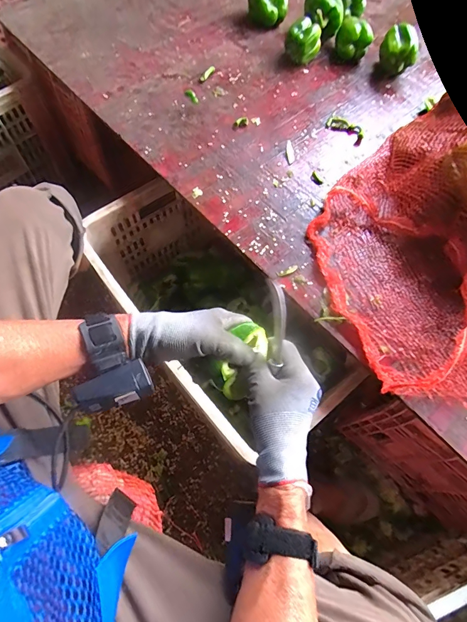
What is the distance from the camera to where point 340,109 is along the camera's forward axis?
2.302 ft

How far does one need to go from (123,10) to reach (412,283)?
857mm

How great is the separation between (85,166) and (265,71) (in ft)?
1.713

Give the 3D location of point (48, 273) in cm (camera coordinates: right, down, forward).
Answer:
(-24.8, -5.0, 48.7)

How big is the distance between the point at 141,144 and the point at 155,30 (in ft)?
1.096

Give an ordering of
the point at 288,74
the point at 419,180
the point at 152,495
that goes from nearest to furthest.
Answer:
the point at 152,495 → the point at 419,180 → the point at 288,74

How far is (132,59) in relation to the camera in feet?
2.424

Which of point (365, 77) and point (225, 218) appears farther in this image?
point (365, 77)

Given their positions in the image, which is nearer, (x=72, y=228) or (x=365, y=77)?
(x=72, y=228)

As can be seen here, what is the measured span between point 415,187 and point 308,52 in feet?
1.311

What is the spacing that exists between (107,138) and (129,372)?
81.0 cm

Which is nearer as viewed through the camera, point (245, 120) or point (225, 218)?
point (225, 218)

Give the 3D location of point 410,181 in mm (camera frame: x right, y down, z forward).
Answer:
(271, -199, 560)

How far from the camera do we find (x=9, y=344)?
0.324m

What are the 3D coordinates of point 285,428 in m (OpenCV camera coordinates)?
(0.052, 0.116, 0.360)

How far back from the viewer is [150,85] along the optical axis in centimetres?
71.0

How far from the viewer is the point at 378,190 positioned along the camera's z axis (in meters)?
0.588

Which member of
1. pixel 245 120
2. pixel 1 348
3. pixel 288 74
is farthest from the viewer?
pixel 288 74

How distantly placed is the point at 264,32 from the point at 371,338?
28.82 inches

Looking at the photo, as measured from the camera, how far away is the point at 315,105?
27.89 inches

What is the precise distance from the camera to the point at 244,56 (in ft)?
2.465

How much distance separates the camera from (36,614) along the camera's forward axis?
19.3cm

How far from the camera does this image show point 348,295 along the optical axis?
0.529m
